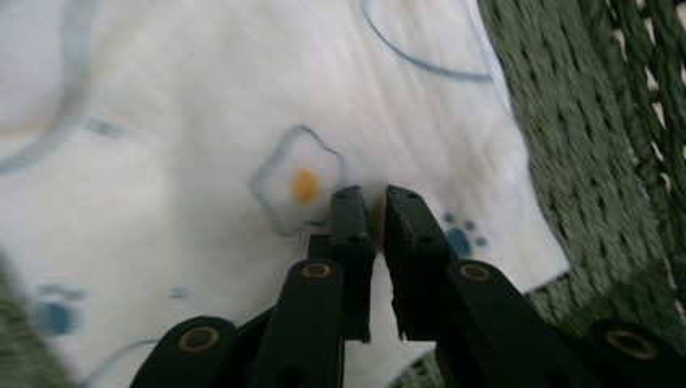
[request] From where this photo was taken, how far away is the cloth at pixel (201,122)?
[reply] Looks like 9.8cm.
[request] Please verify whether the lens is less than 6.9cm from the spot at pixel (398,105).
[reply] nope
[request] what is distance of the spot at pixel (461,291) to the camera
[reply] Roughly 6.3cm from the viewpoint.
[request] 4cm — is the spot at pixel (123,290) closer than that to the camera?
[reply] nope
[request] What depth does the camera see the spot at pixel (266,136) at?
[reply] Roughly 10.3cm from the viewpoint.
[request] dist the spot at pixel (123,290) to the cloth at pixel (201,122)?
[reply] approx 5.5cm
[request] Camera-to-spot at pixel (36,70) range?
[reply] It's roughly 8.5cm from the lens.
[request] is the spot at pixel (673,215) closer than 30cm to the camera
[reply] yep
